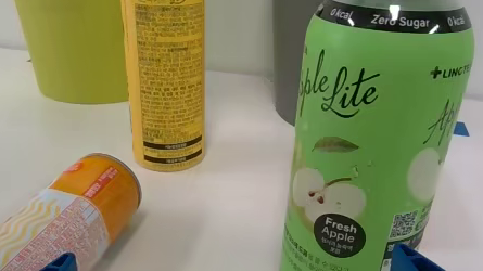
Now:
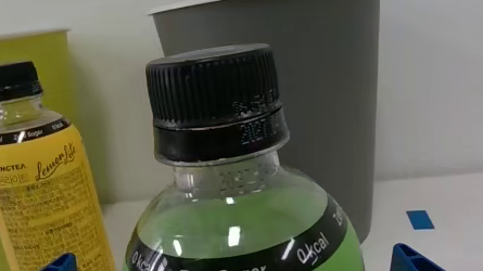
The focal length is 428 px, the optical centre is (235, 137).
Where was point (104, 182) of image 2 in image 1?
hidden
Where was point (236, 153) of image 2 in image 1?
out of view
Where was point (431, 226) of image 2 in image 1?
[467, 134]
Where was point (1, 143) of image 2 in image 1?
out of view
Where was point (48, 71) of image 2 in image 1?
out of view
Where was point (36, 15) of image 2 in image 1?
out of view
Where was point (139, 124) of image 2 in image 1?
out of view
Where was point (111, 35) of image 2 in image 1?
out of view
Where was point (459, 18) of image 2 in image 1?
out of view
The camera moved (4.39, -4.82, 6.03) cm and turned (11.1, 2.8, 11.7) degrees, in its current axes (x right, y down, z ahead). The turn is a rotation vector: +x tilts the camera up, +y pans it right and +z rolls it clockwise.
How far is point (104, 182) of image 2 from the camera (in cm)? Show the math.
In image 1: hidden, so can't triangulate
Estimated depth ≈ 56.8 cm
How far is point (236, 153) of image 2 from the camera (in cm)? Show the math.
In image 1: out of view, so can't triangulate
Estimated depth ≈ 9.1 cm
